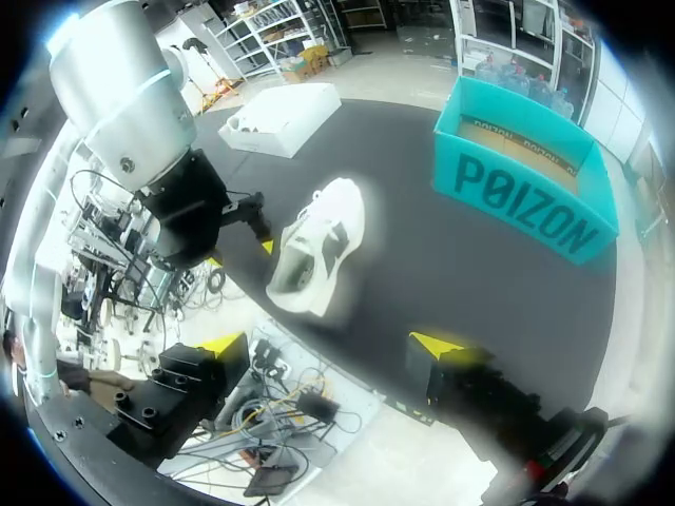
Depth check: which is nearer the camera, the shoe near column 317, row 248 or the surface at column 233, row 237? Tell me briefly.
=> The closer one is the shoe near column 317, row 248.
Which one is closer to the lens, the surface at column 338, row 74 or the surface at column 516, row 284, in this image? Tell me briefly.
=> The surface at column 516, row 284 is closest.
Okay, how far behind the surface at column 319, row 143 does the surface at column 273, row 428 sit? Measure in centimeters. Tell me briefly.
=> My estimate is 28.1 centimetres.
